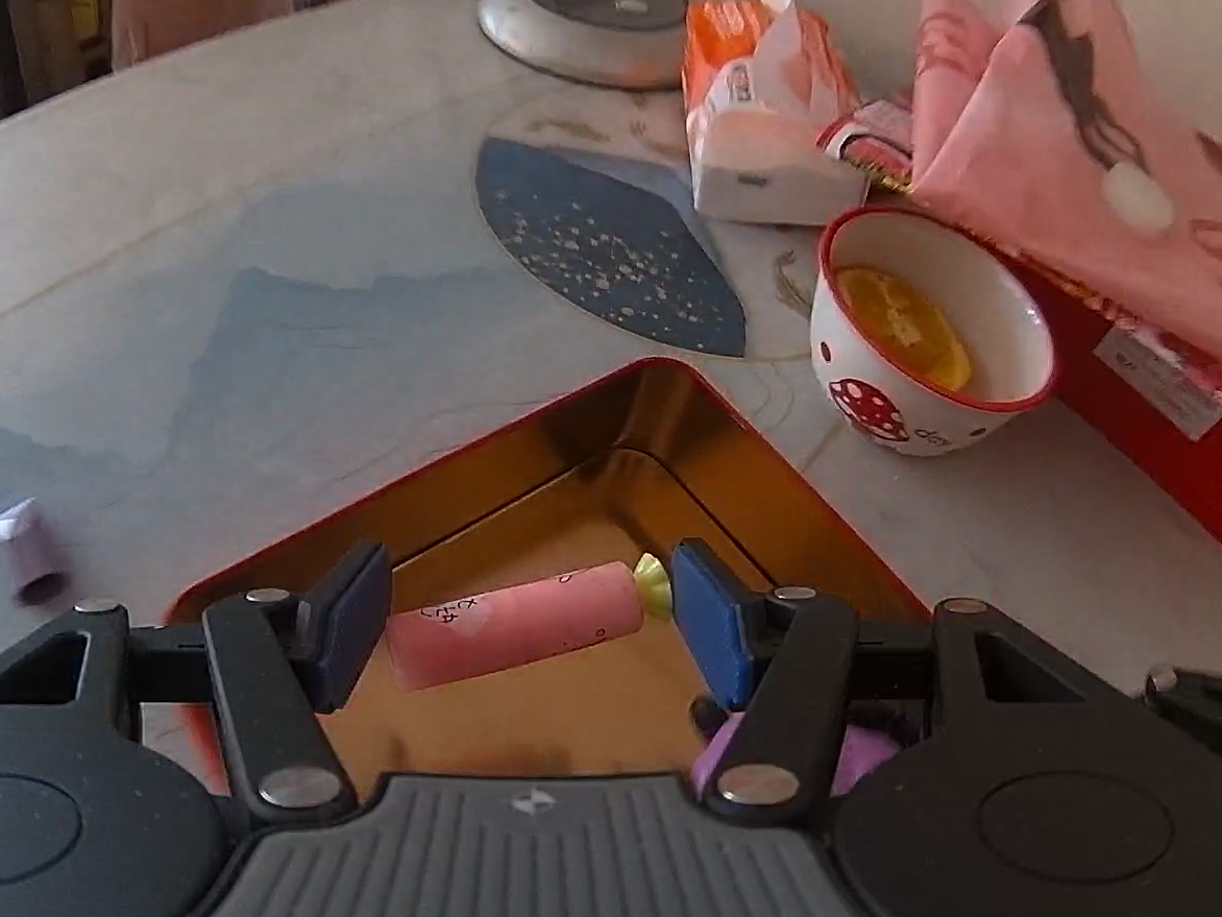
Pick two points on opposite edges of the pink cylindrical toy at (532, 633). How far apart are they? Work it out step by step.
Physical size: about 1.7 cm
Edge pixels: (520, 583), (539, 662)
Size in pixels = sqrt((539 - 520)^2 + (662 - 583)^2) = 81 px
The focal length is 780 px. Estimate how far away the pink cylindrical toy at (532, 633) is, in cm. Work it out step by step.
Distance from the camera = focal length * physical size / size in pixels = 780 * 1.7 / 81 = 16.4 cm
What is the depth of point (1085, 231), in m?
0.241
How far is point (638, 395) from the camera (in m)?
0.256
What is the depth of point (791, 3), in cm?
35.5
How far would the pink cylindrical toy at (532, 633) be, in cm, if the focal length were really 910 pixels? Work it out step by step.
Distance from the camera = focal length * physical size / size in pixels = 910 * 1.7 / 81 = 19.1 cm
